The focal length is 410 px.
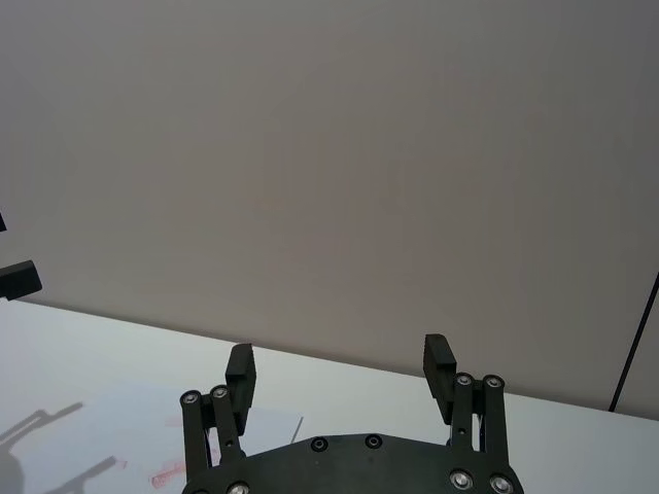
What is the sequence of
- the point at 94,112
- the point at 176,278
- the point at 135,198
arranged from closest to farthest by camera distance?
1. the point at 94,112
2. the point at 135,198
3. the point at 176,278

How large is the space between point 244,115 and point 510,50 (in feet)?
0.734

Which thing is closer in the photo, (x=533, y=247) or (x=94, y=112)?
(x=533, y=247)

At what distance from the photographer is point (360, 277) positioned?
16.14 inches

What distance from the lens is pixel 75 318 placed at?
1.705 ft

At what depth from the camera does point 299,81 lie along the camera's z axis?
0.343 metres

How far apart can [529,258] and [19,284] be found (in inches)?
14.68

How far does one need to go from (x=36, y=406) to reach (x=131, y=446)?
0.118 meters

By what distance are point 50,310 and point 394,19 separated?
21.44 inches

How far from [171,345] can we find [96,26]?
33.7 centimetres

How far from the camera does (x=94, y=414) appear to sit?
1.243ft

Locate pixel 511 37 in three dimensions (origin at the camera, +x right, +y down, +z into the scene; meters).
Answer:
(0.132, -0.152, 0.290)

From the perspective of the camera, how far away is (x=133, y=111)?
39.8cm

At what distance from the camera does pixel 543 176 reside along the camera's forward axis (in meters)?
0.323

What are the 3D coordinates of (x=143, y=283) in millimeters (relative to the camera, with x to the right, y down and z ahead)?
(-226, 44, 496)

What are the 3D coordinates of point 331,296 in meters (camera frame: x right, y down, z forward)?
(0.003, 0.052, 0.430)

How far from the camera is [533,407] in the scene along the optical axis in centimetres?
39.6

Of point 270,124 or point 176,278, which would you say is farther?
point 176,278

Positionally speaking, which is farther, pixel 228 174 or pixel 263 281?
pixel 263 281

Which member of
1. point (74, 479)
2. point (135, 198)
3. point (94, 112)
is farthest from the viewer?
point (135, 198)

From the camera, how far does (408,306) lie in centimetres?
41.0

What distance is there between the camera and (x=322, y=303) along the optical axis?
43.7 cm

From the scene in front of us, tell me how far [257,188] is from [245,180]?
1.5cm
